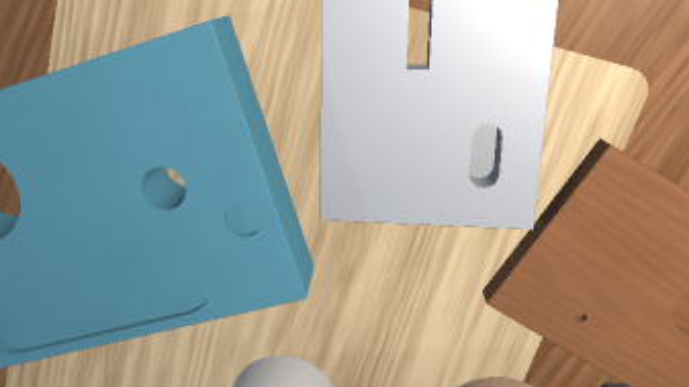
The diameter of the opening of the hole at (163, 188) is 2.2 cm.
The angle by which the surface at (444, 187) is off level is 0°.
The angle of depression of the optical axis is 70°.
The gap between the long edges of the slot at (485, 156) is 1.4 cm.
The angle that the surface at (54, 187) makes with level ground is 0°.
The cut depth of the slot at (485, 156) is 1.5 cm.
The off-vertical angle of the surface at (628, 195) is 90°.
